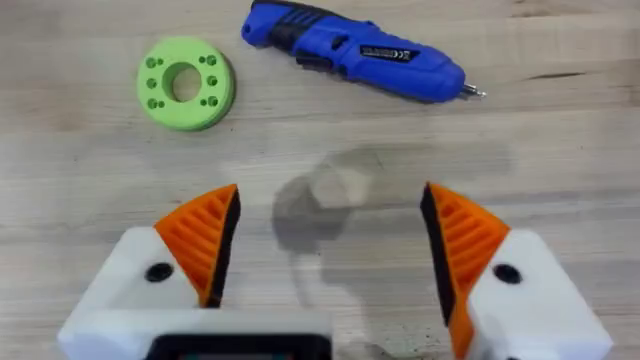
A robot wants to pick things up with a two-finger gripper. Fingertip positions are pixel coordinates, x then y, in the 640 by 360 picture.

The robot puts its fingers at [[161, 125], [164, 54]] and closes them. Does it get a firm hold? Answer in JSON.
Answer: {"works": false, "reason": "finger_hits_object"}

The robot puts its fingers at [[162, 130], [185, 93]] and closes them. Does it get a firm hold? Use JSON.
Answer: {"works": true}

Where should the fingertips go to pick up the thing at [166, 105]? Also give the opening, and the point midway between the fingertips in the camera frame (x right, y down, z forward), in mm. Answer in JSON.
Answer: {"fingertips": [[187, 84], [239, 125]], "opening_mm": 65, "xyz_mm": [-108, -68, 358]}

